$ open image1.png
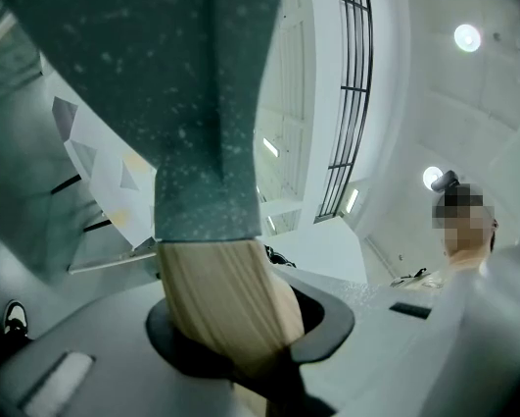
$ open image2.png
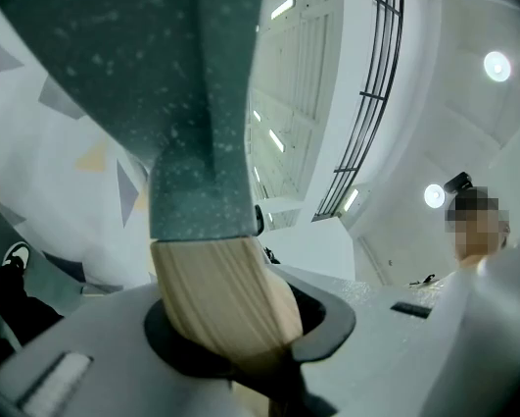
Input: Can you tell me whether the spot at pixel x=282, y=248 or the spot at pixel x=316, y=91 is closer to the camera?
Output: The spot at pixel x=316, y=91.
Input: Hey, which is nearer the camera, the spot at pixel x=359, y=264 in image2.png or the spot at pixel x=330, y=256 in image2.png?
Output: The spot at pixel x=330, y=256 in image2.png.
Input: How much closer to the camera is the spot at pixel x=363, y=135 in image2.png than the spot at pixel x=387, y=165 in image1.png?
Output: 0.72 metres.
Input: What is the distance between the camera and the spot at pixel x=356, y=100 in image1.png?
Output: 1.95 metres.
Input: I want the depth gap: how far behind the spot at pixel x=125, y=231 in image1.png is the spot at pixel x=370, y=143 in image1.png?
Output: 2.42 metres.
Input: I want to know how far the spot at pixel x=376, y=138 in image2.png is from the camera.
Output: 2.35 metres.
